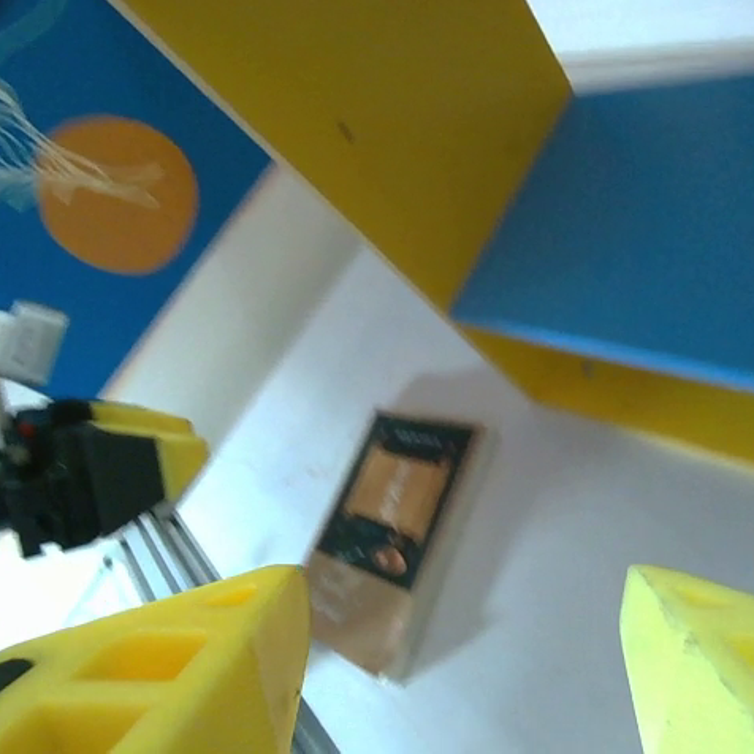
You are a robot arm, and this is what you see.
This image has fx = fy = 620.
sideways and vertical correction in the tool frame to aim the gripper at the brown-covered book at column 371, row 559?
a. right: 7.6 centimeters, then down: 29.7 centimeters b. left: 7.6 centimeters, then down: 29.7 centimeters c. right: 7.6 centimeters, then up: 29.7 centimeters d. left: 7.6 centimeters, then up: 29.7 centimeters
b.
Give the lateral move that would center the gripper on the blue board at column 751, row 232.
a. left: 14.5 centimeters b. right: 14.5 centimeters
b.
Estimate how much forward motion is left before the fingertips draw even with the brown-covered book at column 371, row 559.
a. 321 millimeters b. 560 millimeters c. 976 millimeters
a.
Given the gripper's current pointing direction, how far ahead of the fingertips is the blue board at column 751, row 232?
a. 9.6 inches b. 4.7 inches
a.
